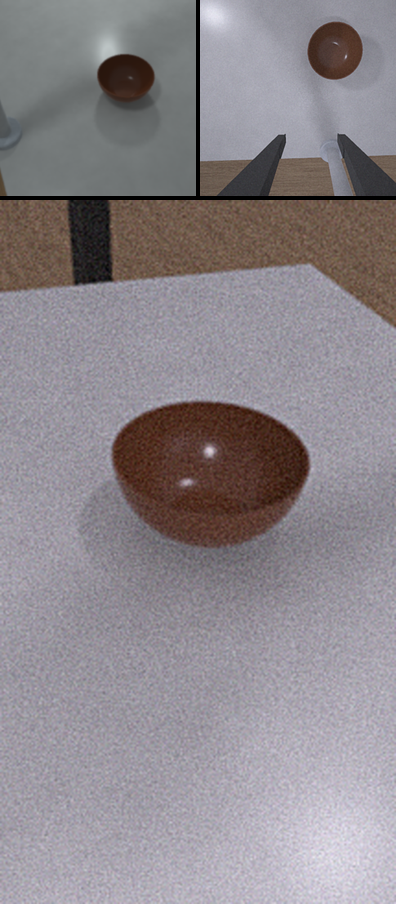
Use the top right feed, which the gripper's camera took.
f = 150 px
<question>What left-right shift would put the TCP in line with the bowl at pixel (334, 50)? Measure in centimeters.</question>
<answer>right: 7.5 cm</answer>
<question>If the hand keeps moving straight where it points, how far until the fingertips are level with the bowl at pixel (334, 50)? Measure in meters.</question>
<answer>approximately 0.356 m</answer>
